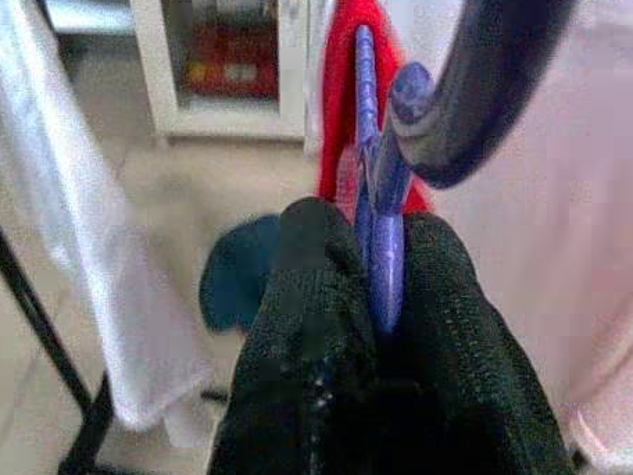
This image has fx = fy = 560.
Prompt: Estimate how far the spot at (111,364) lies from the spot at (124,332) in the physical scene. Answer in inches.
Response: 0.8 in

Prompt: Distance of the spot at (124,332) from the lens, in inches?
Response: Roughly 14.2 in.

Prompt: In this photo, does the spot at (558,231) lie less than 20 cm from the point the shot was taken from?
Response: nope

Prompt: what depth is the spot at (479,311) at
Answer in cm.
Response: 6.7 cm or so.

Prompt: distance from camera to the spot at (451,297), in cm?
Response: About 6.7 cm.

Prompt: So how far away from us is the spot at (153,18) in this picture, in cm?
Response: That's 111.5 cm.

